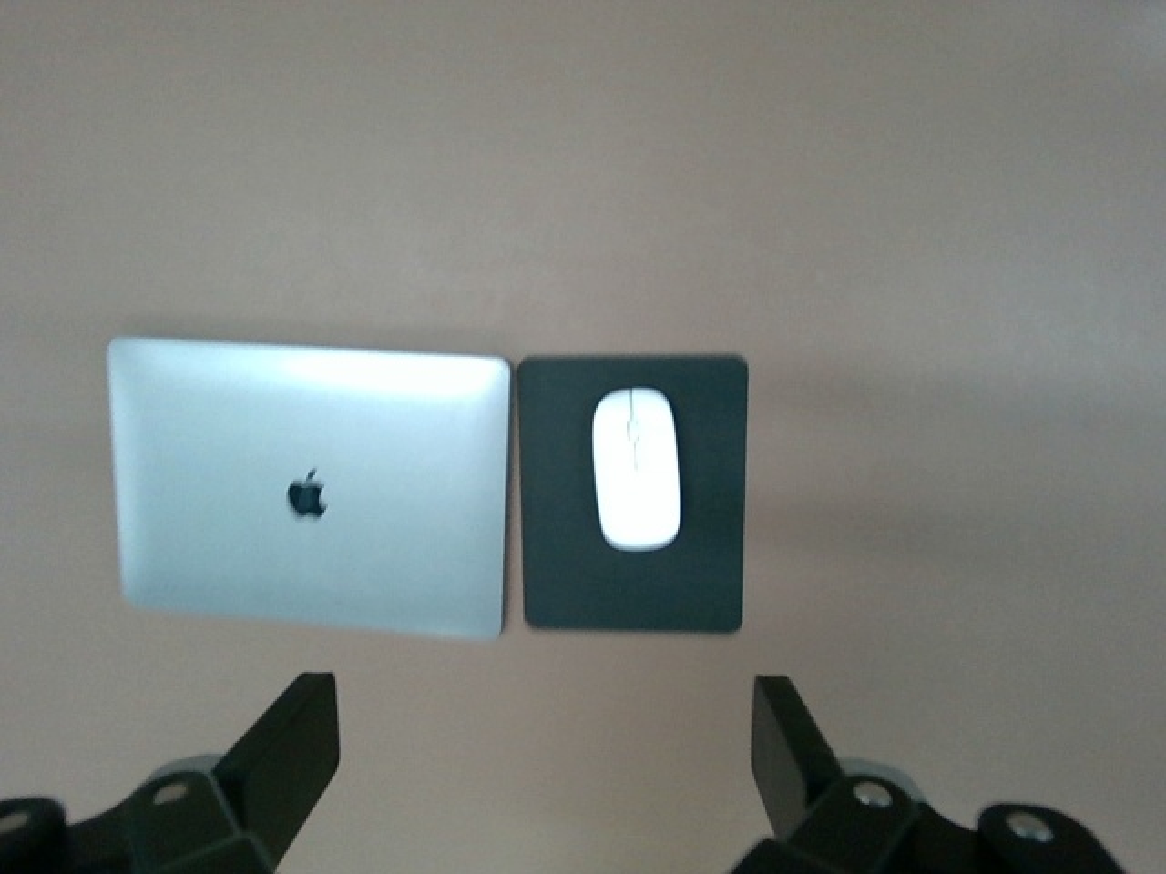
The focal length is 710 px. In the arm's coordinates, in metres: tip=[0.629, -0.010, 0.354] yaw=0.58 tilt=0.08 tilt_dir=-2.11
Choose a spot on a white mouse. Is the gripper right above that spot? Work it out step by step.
White mouse: pixel (633, 426)
Spot straight below the gripper: (610, 473)
Offset right in the picture ≈ 0.016 m
Offset up in the picture ≈ 0.032 m
Picture right, in the arm's axes = (cos(yaw), sin(yaw)) = (cos(0.58), sin(0.58)) = (0.836, 0.548)
Picture up, in the arm's axes = (-sin(yaw), cos(yaw)) = (-0.548, 0.836)
Move = offset right × picture right + offset up × picture up = 0.016 × (0.836, 0.548) + 0.032 × (-0.548, 0.836) = (-0.004, 0.036) m
New position = tip + move = (0.629, -0.010) + (-0.004, 0.036) = (0.625, 0.026) m
Distance to move = √((-0.004)² + 0.036²) = 0.036 m
Lined up (within 0.02 m)? 0.036 ≥ 0.02, so no
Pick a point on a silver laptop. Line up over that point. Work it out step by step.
Silver laptop: pixel (301, 483)
Spot straight below the gripper: (610, 473)
Offset right in the picture ≈ -0.232 m
Offset up in the picture ≈ -0.007 m
Picture right, in the arm's axes = (cos(yaw), sin(yaw)) = (cos(0.58), sin(0.58)) = (0.836, 0.548)
Picture up, in the arm's axes = (-sin(yaw), cos(yaw)) = (-0.548, 0.836)
Move = offset right × picture right + offset up × picture up = -0.232 × (0.836, 0.548) + (-0.007) × (-0.548, 0.836) = (-0.190, -0.133) m
New position = tip + move = (0.629, -0.010) + (-0.190, -0.133) = (0.439, -0.143) m
Distance to move = √((-0.190)² + (-0.133)²) = 0.232 m
Lined up before the move (within 0.02 m)? 0.232 ≥ 0.02, so no
